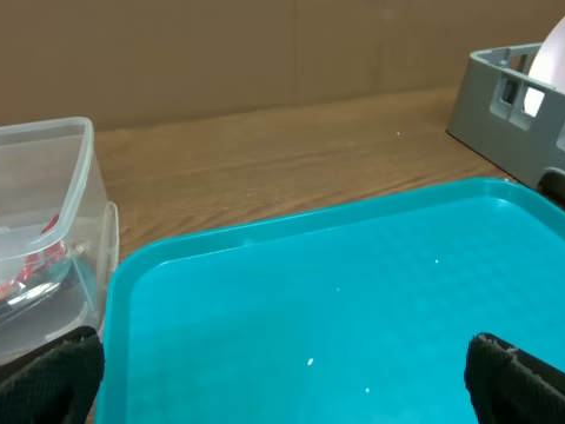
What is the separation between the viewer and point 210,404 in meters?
0.24

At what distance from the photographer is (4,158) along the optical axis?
34.5cm

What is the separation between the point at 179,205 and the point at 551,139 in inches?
15.56

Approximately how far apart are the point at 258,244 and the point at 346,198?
11.8 cm

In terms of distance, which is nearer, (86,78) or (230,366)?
(230,366)

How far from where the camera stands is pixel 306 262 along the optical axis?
0.34 metres

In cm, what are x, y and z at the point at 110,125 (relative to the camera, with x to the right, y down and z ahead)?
(-26.2, -13.1, 58.1)

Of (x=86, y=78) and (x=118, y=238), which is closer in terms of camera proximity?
(x=118, y=238)

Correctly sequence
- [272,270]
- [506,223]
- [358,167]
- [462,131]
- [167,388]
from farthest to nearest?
[462,131], [358,167], [506,223], [272,270], [167,388]

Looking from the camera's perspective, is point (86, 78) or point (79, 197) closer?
point (79, 197)

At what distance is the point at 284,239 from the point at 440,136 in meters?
0.30

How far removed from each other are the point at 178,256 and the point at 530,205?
13.70 inches

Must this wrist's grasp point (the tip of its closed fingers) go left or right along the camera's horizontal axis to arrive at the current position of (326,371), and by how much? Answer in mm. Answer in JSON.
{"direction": "right", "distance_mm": 29}

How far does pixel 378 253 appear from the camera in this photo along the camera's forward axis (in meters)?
0.34

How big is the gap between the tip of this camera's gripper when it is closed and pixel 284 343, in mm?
186

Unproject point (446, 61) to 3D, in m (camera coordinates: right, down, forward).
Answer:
(0.283, -0.258, 0.652)

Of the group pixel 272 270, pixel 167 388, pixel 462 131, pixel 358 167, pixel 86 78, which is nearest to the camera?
pixel 167 388

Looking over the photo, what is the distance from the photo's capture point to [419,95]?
2.125ft

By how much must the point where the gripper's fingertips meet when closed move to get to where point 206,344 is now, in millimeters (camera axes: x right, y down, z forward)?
(-54, 61, 178)

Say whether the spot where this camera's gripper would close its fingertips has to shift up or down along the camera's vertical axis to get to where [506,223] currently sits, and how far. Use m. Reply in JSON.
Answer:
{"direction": "up", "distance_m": 0.023}

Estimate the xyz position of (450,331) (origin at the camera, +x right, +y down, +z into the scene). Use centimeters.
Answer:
(12.2, 8.7, 27.5)

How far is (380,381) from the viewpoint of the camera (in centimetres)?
24.7

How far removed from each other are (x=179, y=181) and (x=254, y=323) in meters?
0.23

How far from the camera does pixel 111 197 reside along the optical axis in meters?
0.43

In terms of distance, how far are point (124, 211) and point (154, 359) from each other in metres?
0.20

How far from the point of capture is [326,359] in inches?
10.25

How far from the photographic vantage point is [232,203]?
1.370ft
